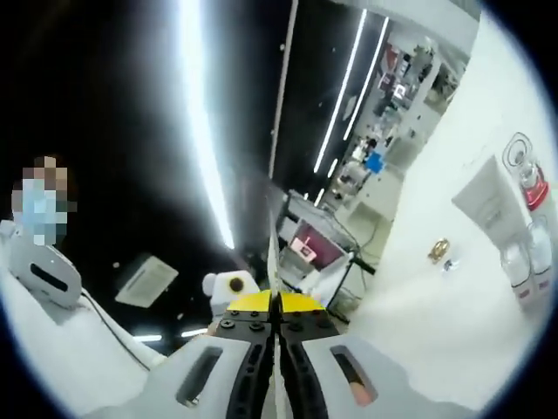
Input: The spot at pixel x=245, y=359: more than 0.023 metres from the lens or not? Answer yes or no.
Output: yes
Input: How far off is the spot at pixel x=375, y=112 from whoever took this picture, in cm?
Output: I'd estimate 406.9 centimetres.
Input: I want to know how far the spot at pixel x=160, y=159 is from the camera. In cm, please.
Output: That's 186.0 centimetres.
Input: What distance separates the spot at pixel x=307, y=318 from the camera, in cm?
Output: I'd estimate 7.8 centimetres.
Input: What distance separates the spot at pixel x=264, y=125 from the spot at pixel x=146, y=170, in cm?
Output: Roughly 203.6 centimetres in a straight line.
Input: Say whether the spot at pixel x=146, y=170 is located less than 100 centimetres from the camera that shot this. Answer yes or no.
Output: no
